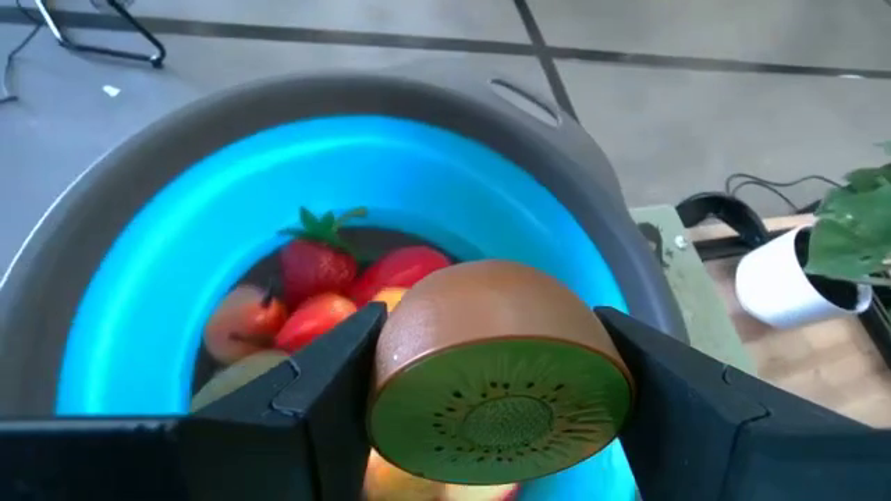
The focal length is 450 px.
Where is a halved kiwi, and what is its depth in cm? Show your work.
Position in the image: (503, 397)
Edges: (376, 372), (627, 372)
Apparent size = 627 - 376 = 251 px
Physical size ≈ 4.3 cm
Distance = focal length * physical size / apparent size = 450 * 4.3 / 251 = 7.7 cm
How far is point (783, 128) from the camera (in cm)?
243.2
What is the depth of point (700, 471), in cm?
6.6
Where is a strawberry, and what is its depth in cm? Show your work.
Position in the image: (320, 265)
Edges: (281, 259), (354, 259)
Apparent size = 354 - 281 = 73 px
Physical size ≈ 2.9 cm
Distance = focal length * physical size / apparent size = 450 * 2.9 / 73 = 17.9 cm
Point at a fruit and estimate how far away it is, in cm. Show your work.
Position in the image: (326, 308)
Edges: (274, 344), (343, 297)
Apparent size = sqrt((343 - 274)^2 + (344 - 297)^2) = 83 px
Physical size ≈ 3.0 cm
Distance = focal length * physical size / apparent size = 450 * 3.0 / 83 = 16.3 cm
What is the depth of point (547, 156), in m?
0.183
